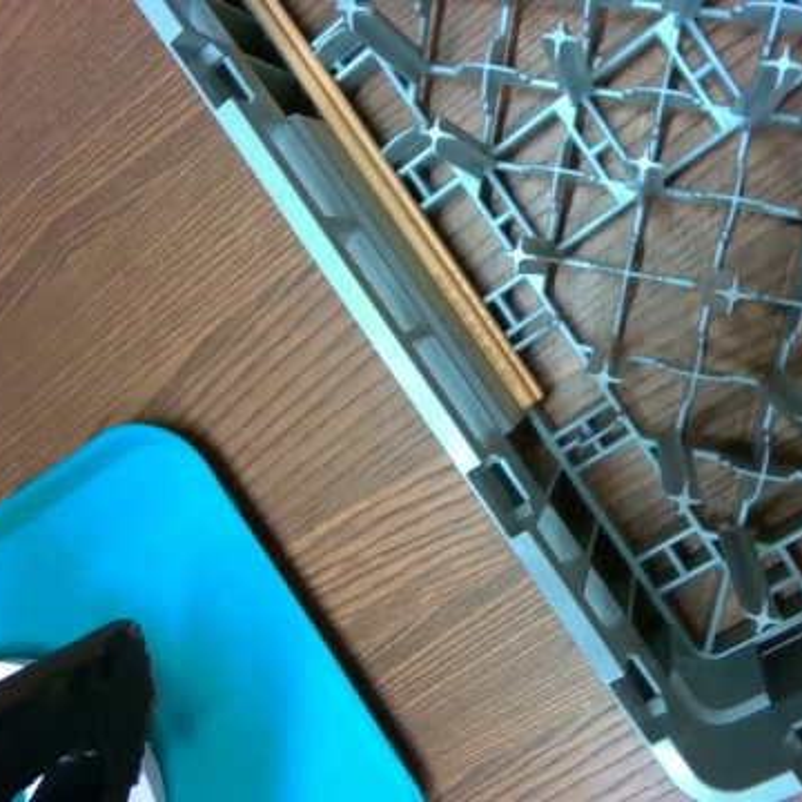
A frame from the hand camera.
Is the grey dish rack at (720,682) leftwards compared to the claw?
no
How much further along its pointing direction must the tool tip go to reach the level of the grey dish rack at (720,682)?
About 170 mm, forward only.
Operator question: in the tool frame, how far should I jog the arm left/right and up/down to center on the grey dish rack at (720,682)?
Shift 100 mm to the right and 179 mm down.
